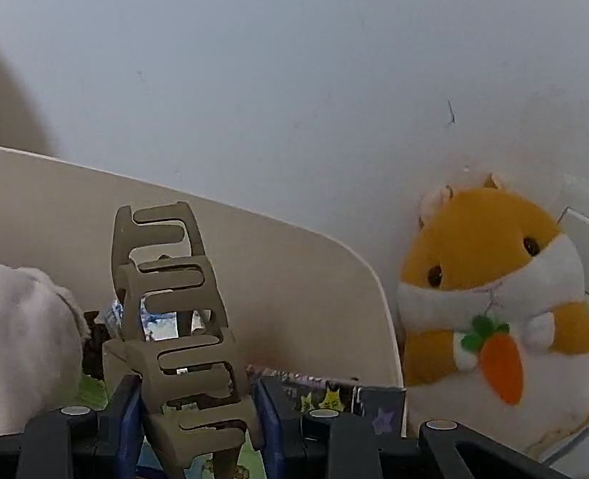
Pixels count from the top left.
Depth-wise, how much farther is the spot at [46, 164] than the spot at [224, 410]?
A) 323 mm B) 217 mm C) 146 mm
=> C) 146 mm
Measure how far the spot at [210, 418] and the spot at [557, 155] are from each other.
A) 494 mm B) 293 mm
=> B) 293 mm
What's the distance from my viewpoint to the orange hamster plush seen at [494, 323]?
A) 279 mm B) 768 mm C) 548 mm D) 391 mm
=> A) 279 mm
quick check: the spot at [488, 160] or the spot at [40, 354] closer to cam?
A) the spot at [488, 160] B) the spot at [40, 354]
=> B) the spot at [40, 354]
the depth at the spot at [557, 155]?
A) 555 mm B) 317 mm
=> B) 317 mm
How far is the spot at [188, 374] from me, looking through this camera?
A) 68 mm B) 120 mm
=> B) 120 mm
